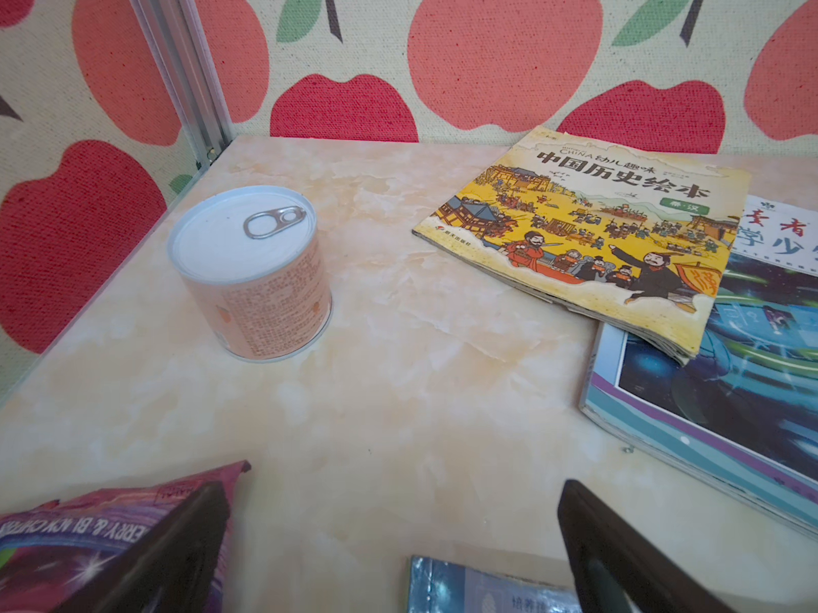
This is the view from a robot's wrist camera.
Reaching the snack packet means the fingers travel 5 in to the left, 1 in down and 0 in forward.
The can is at a depth of 6 in.
In this image, the can sits on the gripper's left.
In end-effector coordinates, the vertical delta from the gripper's pointing axis to the can is 1 in up.
